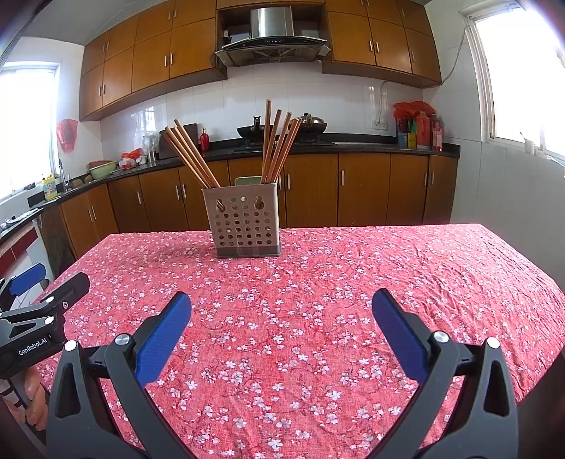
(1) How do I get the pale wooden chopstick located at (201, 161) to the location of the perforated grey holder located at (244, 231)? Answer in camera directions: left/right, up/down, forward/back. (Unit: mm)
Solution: right by 60, down by 111, forward by 75
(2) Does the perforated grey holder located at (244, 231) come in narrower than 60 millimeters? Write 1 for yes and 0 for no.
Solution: 0
